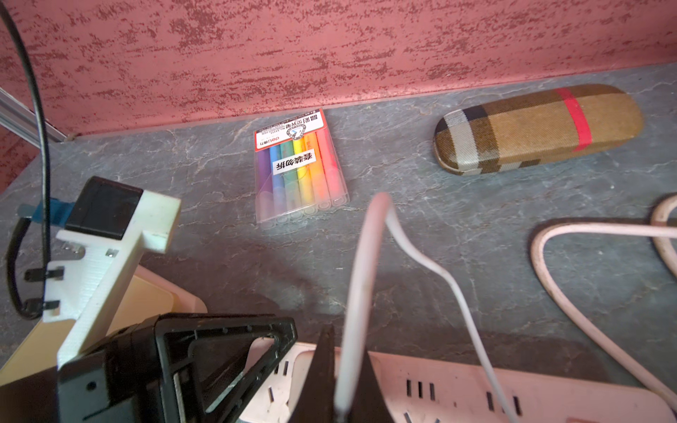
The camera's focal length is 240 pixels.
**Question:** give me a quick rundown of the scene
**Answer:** A dark grey marbled surface sits against a reddish, mottled backdrop, with a clear pack of colorful markers and a plaid-patterned case toward the back. A pink power strip with slots runs along the bottom, with pale pink cable around it. Black and white gripper hardware fills the lower left.

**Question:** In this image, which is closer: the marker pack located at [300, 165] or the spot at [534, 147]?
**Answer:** The nearer one is the spot at [534, 147].

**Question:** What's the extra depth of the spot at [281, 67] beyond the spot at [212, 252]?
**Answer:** The spot at [281, 67] sits 7.4 cm further back.

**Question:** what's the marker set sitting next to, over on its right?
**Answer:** It's to the left of the brown plaid case.

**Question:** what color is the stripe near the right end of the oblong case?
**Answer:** Bright red-pink

